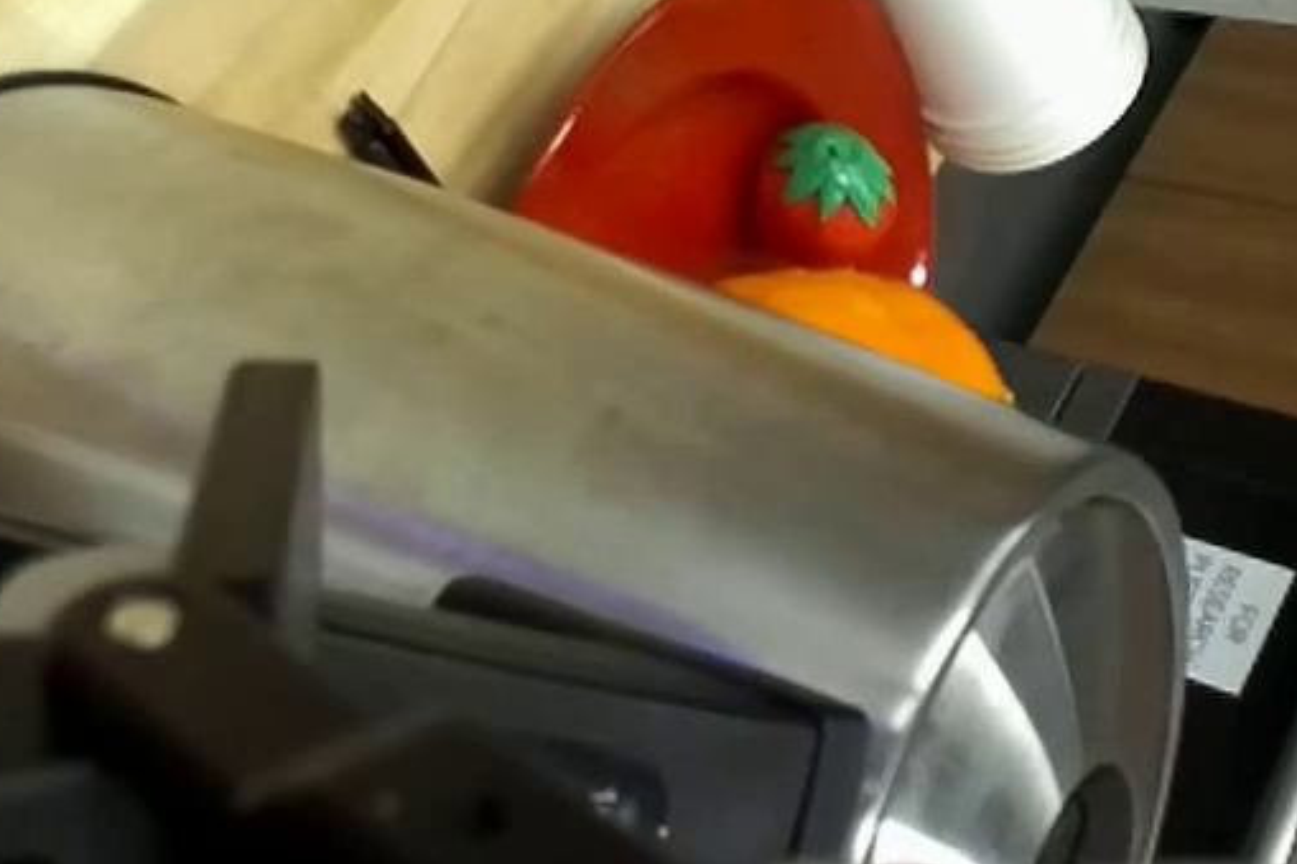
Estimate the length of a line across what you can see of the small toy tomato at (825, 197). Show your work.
True span ≈ 4.1 cm
Endpoints: (760, 175), (888, 218)
Span in the image = √((888 − 760)² + (218 − 175)²) = 135 px
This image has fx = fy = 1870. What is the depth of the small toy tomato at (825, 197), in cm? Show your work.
Distance from the camera = focal length × true span / span in the image = 1870 × 4.1 / 135 = 56.8 cm
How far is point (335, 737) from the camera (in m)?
0.106
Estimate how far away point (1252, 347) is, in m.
3.491
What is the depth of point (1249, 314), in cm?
353.7
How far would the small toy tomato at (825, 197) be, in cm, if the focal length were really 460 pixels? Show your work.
Distance from the camera = focal length × true span / span in the image = 460 × 4.1 / 135 = 14.0 cm
